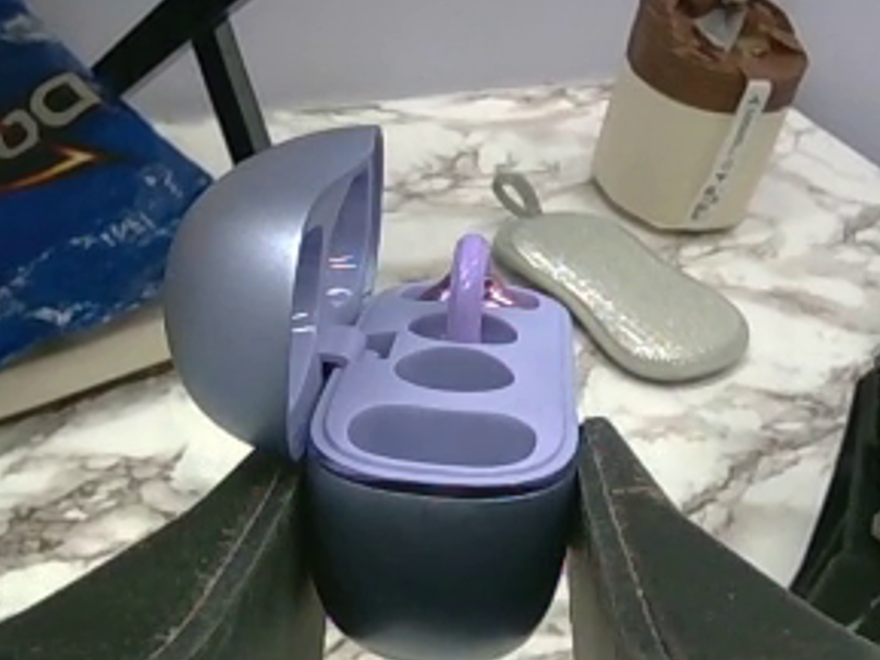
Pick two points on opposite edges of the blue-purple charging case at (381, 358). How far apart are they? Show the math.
Real size ≈ 5.4 cm
Opposite edges: (256, 158), (540, 612)
Size in pixels = √((540 - 256)² + (612 - 158)²) = 536 px
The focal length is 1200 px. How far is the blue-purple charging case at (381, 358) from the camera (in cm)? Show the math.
Distance from the camera = focal length · real size / size in pixels = 1200 · 5.4 / 536 = 12.1 cm
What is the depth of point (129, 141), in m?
0.51
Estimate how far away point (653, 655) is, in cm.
7.6
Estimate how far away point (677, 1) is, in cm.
71.0
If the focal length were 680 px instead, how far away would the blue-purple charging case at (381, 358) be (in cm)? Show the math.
Distance from the camera = focal length · real size / size in pixels = 680 · 5.4 / 536 = 6.9 cm
